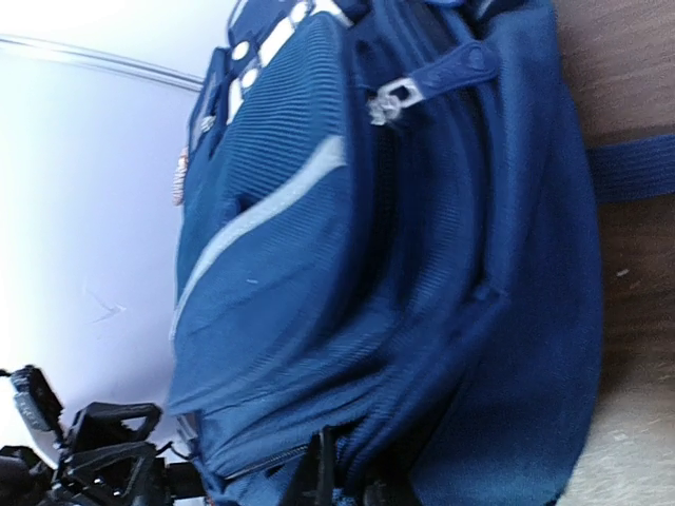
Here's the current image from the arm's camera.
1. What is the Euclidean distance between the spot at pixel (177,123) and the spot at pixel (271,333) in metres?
Around 0.757 meters.
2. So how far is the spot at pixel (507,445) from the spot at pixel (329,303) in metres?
Best guess: 0.077 meters.
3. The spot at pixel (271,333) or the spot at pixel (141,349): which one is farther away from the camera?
Farther: the spot at pixel (141,349)
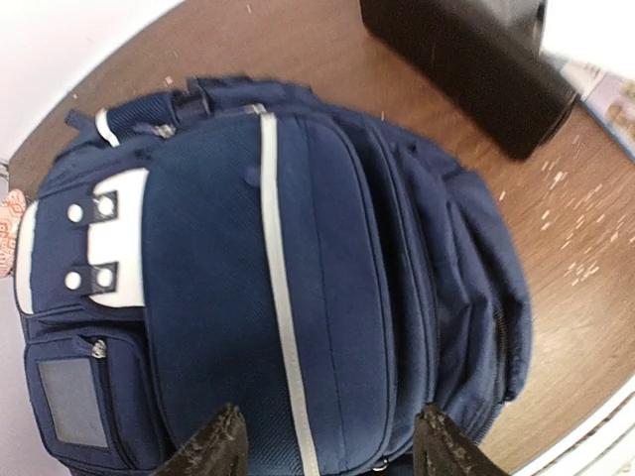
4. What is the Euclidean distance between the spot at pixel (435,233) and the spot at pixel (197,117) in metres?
Around 0.200 meters.
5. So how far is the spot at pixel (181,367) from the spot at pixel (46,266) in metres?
Best guess: 0.170 meters.
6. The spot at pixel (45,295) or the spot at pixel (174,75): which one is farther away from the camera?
Farther: the spot at pixel (174,75)
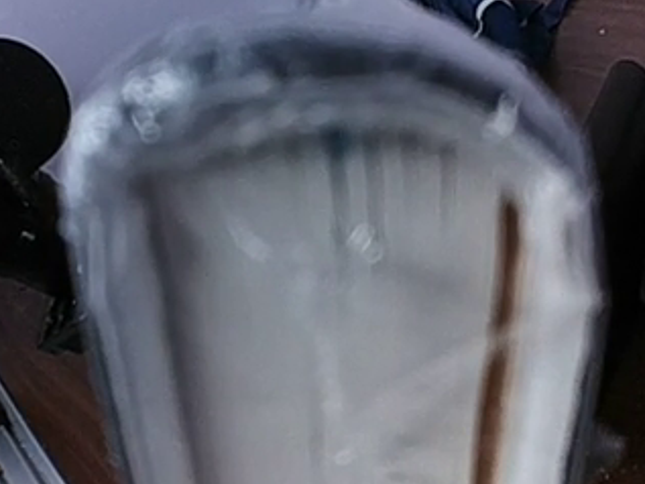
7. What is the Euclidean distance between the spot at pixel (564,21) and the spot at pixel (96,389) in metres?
Around 0.531 meters.
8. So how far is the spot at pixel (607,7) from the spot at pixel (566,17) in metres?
Best guess: 0.042 meters.
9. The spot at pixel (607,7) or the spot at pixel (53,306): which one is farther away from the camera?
Farther: the spot at pixel (607,7)
